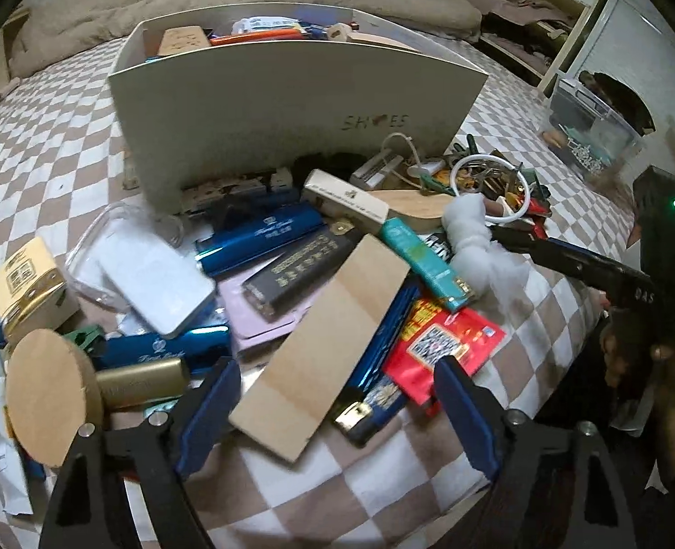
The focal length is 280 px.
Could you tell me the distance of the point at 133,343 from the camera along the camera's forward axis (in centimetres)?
10.7

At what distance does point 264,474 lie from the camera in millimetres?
102

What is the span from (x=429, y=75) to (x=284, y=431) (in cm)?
24.7

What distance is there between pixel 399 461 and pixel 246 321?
0.106 metres

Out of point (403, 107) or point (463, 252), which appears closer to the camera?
point (463, 252)

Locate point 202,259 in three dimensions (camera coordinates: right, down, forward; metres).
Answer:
(-0.068, -0.008, 0.131)

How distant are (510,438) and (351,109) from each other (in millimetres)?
205

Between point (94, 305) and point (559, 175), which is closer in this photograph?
point (94, 305)

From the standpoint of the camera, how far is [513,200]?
9.08 inches

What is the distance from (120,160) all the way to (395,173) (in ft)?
0.813

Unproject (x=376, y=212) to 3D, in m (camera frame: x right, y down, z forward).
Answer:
(0.024, -0.039, 0.174)

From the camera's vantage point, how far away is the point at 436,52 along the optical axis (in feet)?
0.746

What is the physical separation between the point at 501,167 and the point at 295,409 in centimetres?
27.9

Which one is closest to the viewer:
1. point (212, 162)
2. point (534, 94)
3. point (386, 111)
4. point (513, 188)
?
point (212, 162)

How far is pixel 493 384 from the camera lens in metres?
0.151

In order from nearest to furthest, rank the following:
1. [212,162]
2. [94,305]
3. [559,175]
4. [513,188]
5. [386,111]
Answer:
[94,305]
[212,162]
[386,111]
[513,188]
[559,175]

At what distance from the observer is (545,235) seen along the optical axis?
237 mm

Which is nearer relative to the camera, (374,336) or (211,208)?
(374,336)

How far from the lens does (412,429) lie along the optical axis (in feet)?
0.422

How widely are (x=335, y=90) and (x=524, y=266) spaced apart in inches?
6.61

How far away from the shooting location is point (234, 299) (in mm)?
134

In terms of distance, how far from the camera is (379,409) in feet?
0.403

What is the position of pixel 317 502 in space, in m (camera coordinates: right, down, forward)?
(-0.009, 0.107, 0.100)
